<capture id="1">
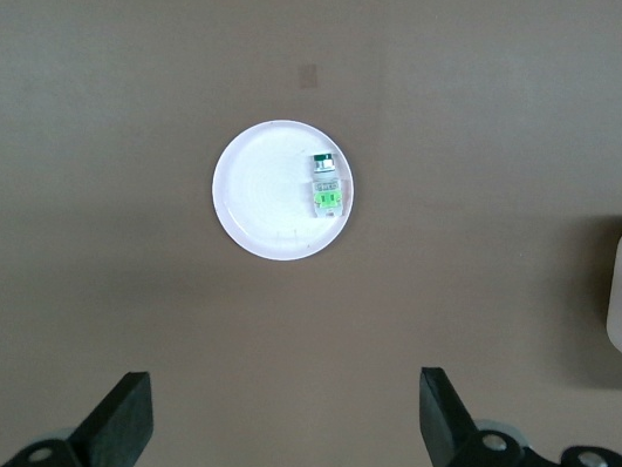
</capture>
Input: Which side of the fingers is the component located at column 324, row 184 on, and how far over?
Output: 0.7 in to the right
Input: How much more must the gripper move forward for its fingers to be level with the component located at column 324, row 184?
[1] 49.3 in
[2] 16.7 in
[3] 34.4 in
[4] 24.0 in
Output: 2
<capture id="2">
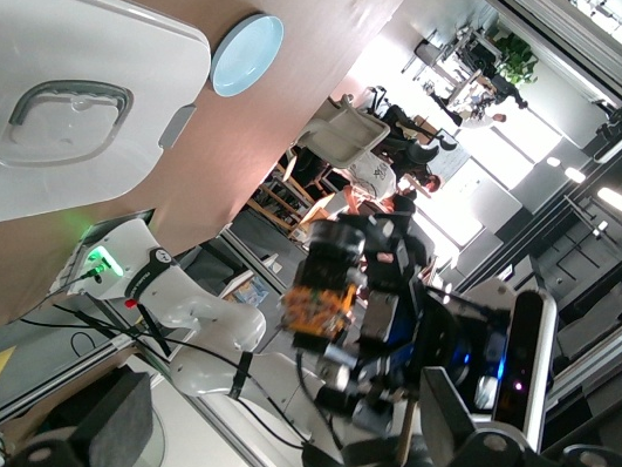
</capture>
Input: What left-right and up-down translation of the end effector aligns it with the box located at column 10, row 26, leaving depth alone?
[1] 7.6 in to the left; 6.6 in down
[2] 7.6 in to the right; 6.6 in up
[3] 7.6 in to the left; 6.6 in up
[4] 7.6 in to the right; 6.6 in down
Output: 3
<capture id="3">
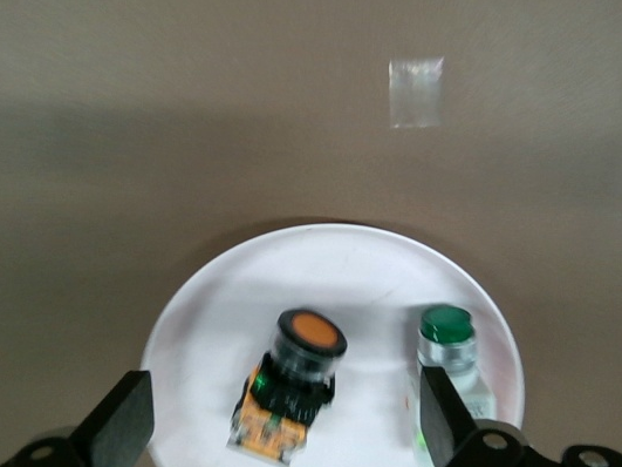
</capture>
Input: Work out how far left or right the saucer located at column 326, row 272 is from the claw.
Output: 0.6 in to the right
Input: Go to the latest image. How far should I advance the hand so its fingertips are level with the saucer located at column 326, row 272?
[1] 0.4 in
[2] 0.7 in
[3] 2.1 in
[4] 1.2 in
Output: 3
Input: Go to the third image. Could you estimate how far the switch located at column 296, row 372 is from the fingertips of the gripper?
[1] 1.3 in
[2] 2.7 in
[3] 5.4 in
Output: 1
